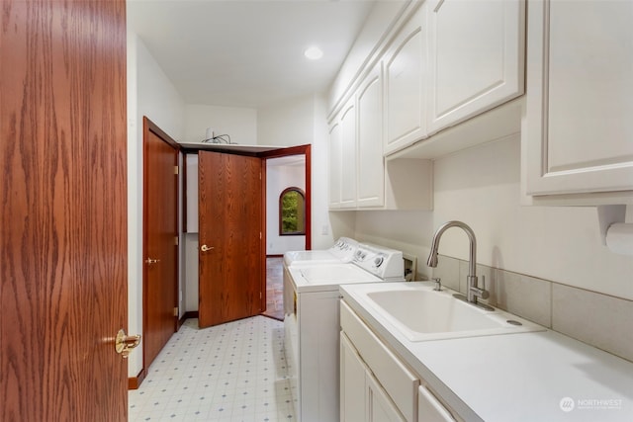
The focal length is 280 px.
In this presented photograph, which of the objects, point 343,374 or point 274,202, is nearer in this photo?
point 343,374

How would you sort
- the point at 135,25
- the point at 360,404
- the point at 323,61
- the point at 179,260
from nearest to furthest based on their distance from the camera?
the point at 360,404 < the point at 135,25 < the point at 323,61 < the point at 179,260

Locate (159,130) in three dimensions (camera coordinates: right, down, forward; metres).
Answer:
(-1.36, -0.70, 2.43)

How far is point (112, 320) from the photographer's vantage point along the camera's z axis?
2.57 ft

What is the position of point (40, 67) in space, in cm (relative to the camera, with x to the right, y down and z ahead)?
(-49, -25, 50)

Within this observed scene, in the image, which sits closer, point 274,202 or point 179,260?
point 179,260

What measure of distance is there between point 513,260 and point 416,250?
717 millimetres

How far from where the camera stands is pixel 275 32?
203 centimetres

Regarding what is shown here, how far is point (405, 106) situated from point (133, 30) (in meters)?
2.03

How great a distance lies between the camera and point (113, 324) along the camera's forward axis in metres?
0.79

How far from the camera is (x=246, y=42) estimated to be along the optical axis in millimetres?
2164

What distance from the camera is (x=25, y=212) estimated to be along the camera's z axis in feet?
1.55

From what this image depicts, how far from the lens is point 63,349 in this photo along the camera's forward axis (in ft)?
1.84

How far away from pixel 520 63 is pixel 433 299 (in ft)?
3.27

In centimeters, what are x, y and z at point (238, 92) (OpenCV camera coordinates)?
(-84, -128, 302)

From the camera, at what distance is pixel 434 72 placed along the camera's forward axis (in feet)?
3.59

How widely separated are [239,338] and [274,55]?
2.67 m

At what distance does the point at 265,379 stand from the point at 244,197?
191 cm

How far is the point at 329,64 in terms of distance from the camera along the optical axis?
247cm

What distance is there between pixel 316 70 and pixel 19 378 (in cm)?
267

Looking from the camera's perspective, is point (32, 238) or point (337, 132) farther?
point (337, 132)

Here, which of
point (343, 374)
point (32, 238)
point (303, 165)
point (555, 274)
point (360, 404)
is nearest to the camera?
point (32, 238)

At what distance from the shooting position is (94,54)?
26.7 inches
